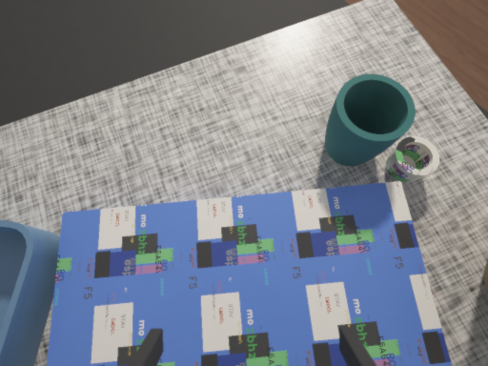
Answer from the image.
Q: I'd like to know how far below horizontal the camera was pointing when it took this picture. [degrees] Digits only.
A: 71
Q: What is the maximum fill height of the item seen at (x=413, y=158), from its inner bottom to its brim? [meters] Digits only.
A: 0.020
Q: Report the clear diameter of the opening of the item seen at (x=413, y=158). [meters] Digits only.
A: 0.022
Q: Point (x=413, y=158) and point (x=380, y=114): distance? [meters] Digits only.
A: 0.049
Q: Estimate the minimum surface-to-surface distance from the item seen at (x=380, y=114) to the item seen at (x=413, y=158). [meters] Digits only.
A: 0.007
